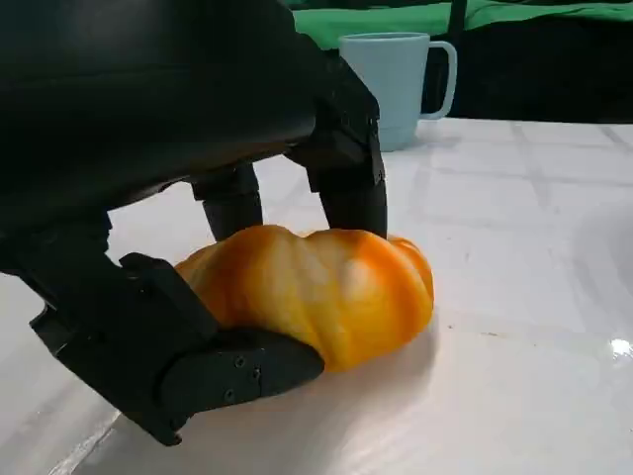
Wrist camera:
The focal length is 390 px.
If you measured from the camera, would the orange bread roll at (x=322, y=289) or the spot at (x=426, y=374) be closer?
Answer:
the orange bread roll at (x=322, y=289)
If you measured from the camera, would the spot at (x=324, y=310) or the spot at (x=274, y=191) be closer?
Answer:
the spot at (x=324, y=310)
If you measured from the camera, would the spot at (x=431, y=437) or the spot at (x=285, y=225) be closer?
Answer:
the spot at (x=431, y=437)
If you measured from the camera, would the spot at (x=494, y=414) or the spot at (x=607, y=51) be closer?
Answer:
the spot at (x=494, y=414)
